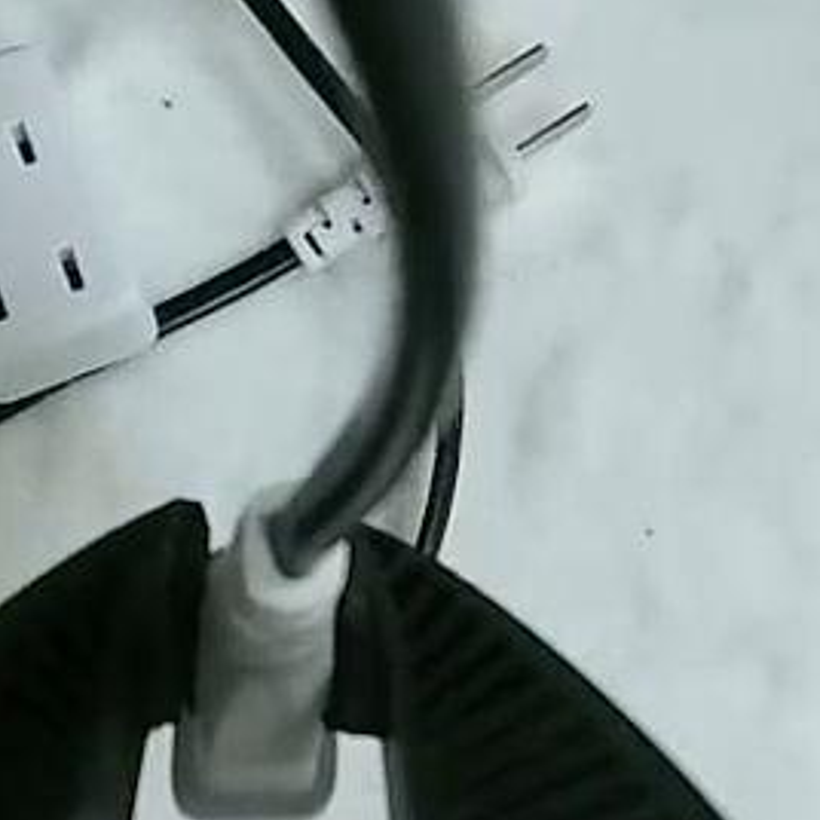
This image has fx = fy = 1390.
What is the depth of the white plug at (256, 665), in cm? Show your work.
True span ≈ 1.3 cm
Edges: (196, 657), (333, 677)
Span in the image = √((333 - 196)² + (677 - 657)²) = 138 px
Depth = focal length × true span / span in the image = 1390 × 1.3 / 138 = 13.1 cm
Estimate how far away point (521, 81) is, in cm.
23.4
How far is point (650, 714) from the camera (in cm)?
20.9
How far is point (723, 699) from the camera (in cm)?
20.9
